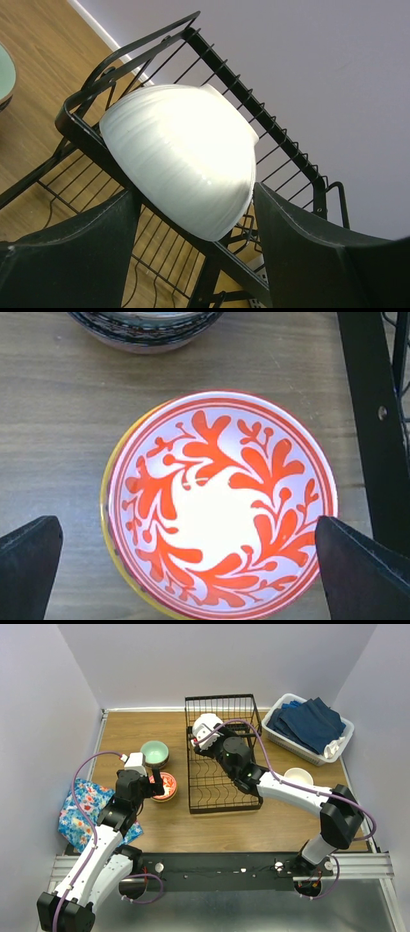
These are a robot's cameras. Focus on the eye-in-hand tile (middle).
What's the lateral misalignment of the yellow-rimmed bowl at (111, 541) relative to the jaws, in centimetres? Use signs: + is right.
-4.0
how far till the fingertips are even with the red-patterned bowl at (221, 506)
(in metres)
0.074
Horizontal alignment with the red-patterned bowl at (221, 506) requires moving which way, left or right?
right
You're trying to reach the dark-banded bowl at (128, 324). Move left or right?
left
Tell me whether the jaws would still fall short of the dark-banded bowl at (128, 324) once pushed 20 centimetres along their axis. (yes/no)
No.
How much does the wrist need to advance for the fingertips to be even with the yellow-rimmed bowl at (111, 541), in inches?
1.4
